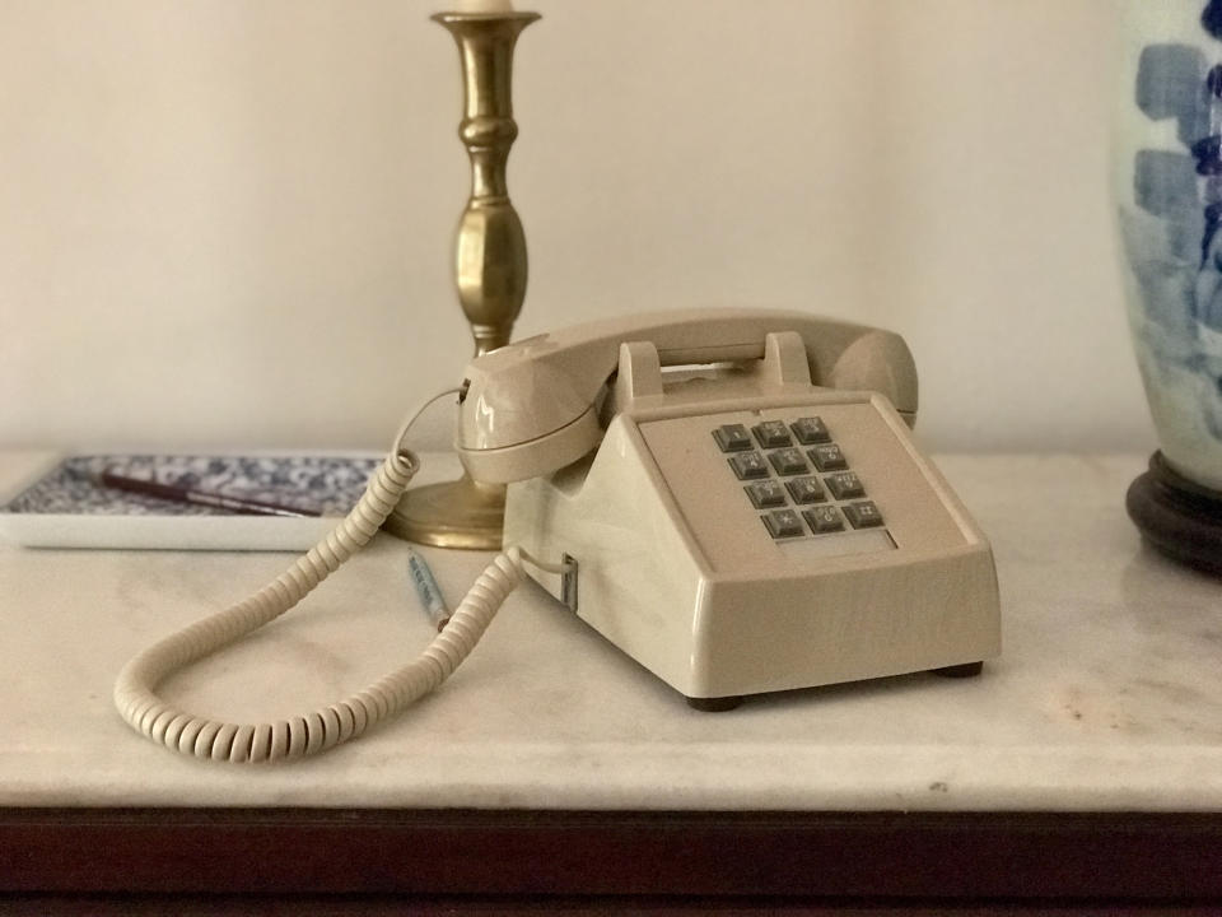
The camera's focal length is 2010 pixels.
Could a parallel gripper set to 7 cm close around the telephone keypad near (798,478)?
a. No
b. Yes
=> b
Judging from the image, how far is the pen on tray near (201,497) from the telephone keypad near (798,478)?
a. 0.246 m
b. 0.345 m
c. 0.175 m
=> b
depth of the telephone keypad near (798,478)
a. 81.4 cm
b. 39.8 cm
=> a
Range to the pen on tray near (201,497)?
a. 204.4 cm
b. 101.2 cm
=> b
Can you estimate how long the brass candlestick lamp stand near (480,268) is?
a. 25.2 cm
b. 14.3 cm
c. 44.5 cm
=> a
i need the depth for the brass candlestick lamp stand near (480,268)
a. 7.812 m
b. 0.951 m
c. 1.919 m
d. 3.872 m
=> b
